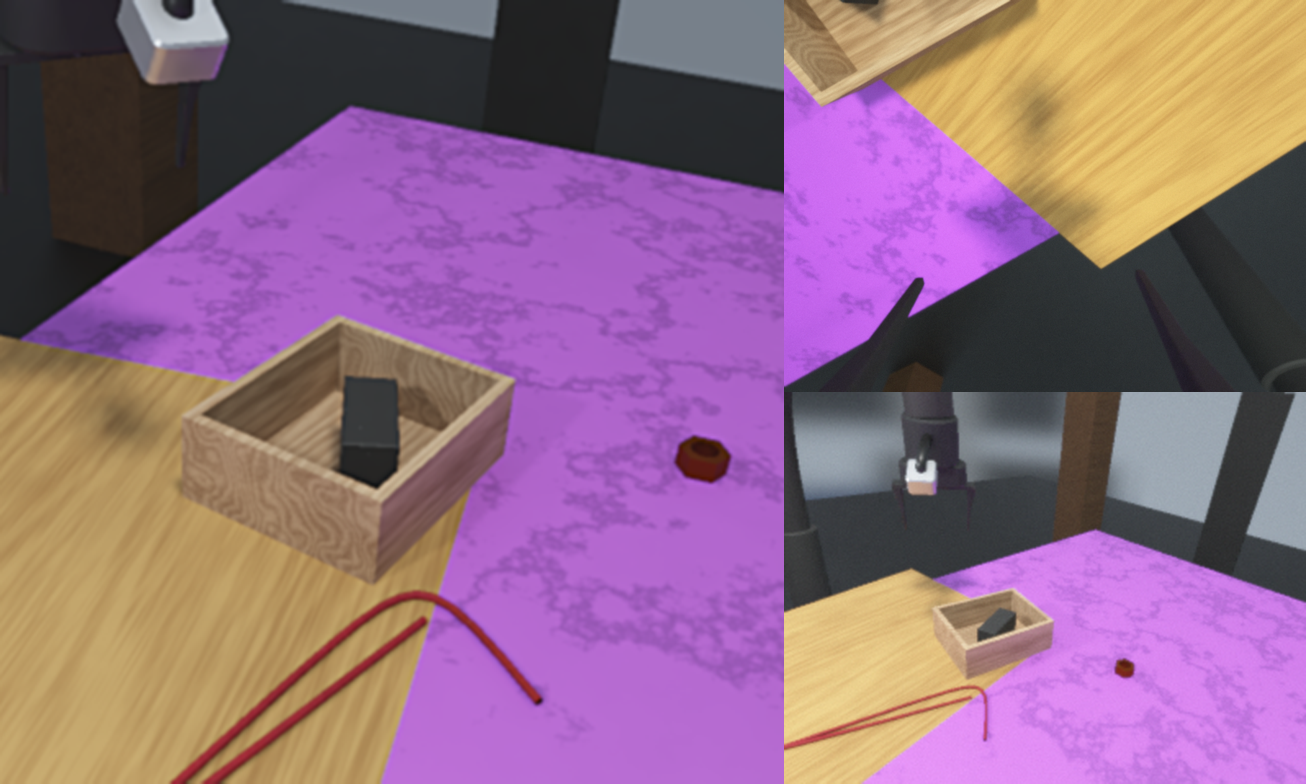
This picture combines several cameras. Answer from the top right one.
The spot at pixel [1160, 360] lies at roughly 82.7 in from the camera.
From the look of it, the spot at pixel [1098, 149] is 9.5 in from the camera.
The camera is separated from the spot at pixel [810, 328] by 14.1 in.
The spot at pixel [878, 187] has a depth from the camera of 10.1 in.
Seen from the camera, the spot at pixel [1104, 171] lies at a depth of 9.9 in.
In camera coordinates, the spot at pixel [893, 116] has a depth of 8.8 in.
From the lens, the spot at pixel [806, 142] is about 9.2 in away.
